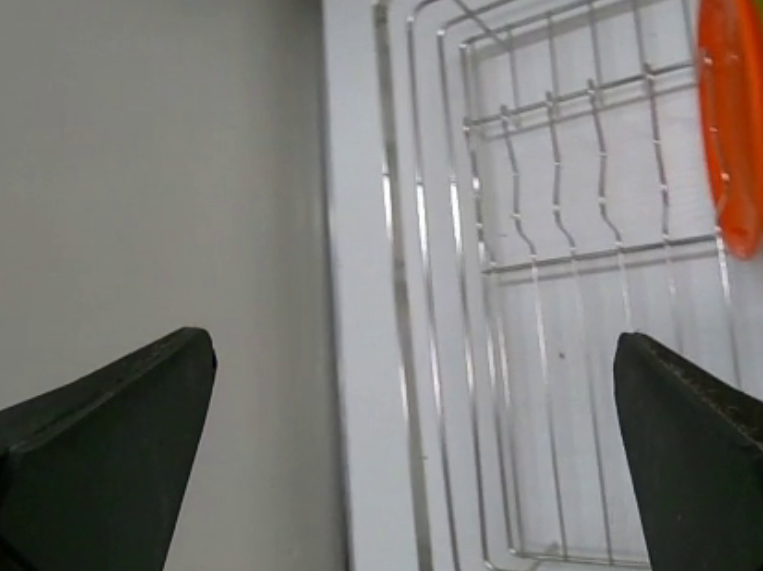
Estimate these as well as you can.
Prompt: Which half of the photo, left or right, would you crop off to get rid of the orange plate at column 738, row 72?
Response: right

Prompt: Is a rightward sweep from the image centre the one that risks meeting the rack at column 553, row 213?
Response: yes

